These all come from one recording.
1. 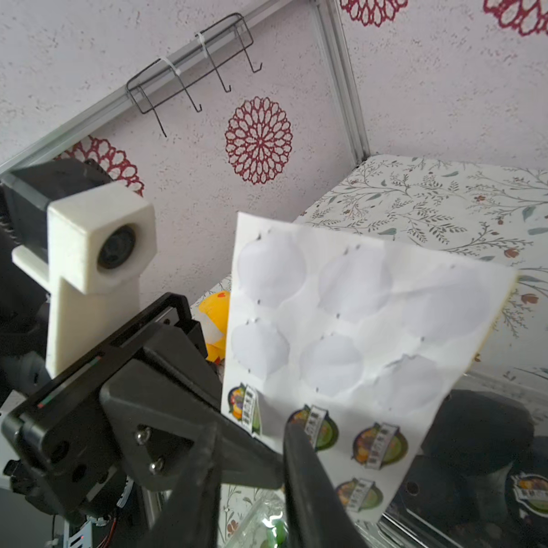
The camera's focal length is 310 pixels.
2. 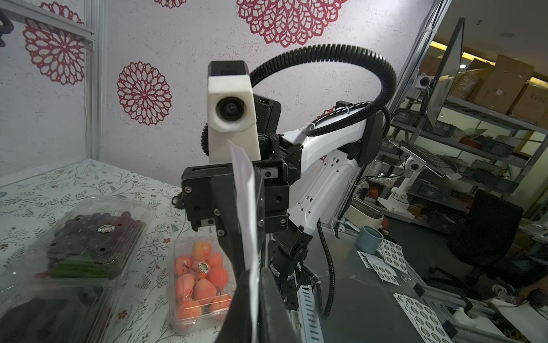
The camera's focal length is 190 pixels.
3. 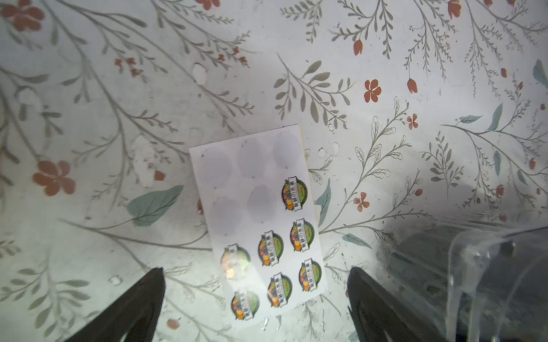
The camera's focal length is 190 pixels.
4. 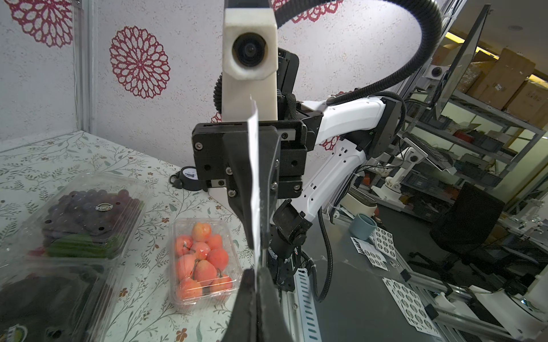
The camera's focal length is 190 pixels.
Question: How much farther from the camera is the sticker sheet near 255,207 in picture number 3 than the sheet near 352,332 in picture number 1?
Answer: 2.3 cm

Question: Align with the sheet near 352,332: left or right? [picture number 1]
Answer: right

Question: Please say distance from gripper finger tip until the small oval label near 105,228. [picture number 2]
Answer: 41.9 cm

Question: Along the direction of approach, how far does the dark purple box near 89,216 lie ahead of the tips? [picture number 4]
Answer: 20.2 cm

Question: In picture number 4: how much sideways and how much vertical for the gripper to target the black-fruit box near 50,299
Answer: 26.3 cm left; 15.6 cm down

